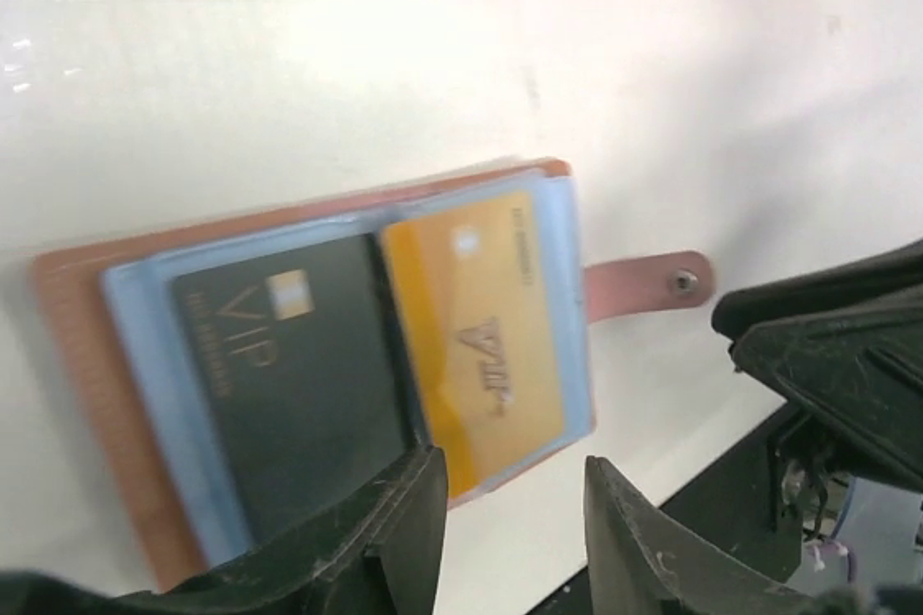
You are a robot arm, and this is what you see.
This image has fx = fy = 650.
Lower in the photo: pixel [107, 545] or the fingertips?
Pixel [107, 545].
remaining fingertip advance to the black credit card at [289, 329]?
Around 32mm.
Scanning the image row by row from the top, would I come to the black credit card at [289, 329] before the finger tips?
Yes.
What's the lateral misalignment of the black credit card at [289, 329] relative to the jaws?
57mm left.
